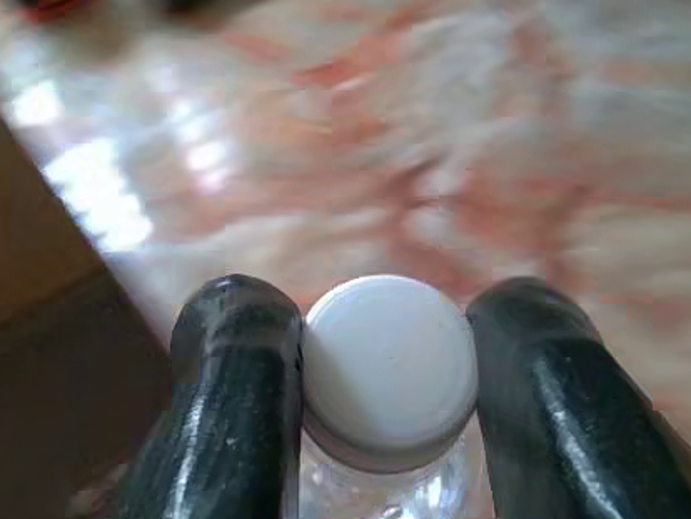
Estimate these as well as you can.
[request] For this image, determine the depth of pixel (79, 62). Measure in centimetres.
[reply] 48.6 cm
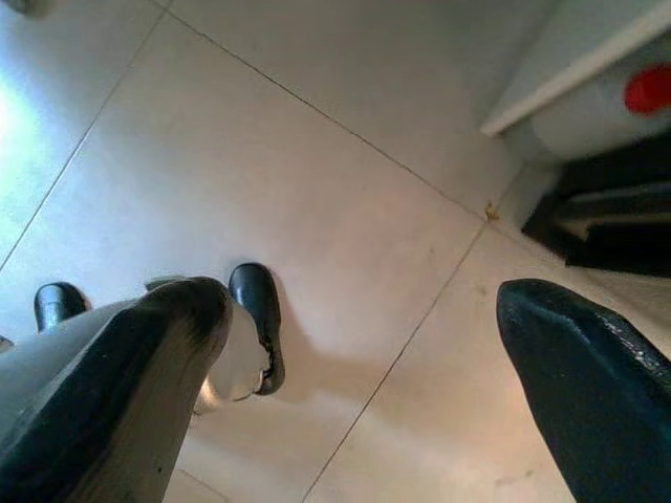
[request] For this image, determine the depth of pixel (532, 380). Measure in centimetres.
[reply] 8.8 cm
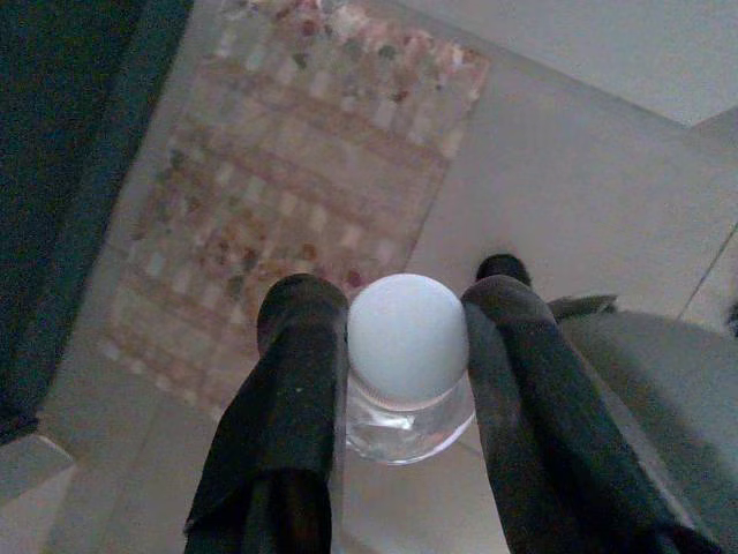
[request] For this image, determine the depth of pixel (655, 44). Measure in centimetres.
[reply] 43.5 cm
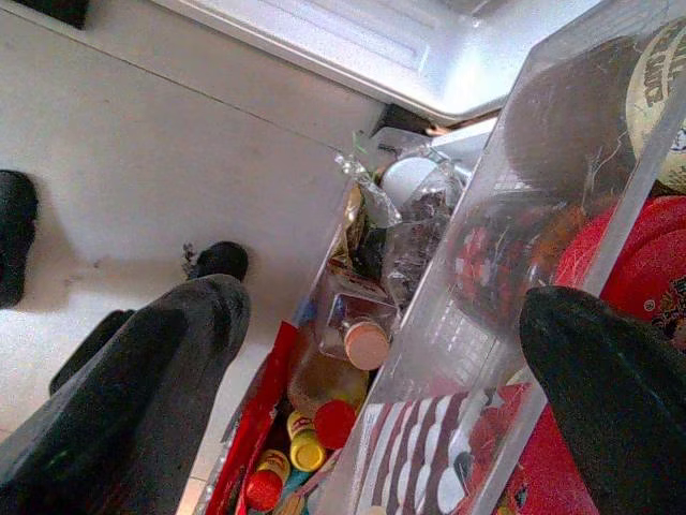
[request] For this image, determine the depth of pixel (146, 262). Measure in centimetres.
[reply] 64.7 cm
